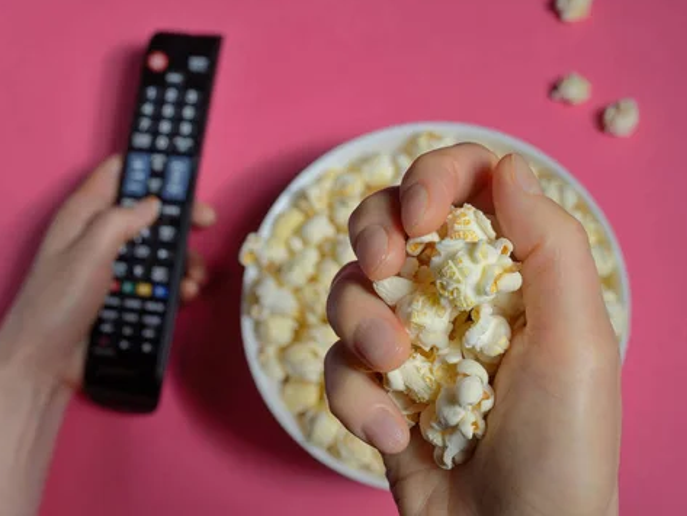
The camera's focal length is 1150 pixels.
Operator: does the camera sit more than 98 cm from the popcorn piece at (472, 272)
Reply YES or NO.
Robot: NO
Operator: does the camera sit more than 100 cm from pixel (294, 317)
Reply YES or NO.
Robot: NO
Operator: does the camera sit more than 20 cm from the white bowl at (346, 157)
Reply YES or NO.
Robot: YES
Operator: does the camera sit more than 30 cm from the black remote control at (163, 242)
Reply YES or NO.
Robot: YES
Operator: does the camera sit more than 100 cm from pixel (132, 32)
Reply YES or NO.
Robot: NO
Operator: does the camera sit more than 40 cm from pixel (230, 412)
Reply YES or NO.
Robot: YES
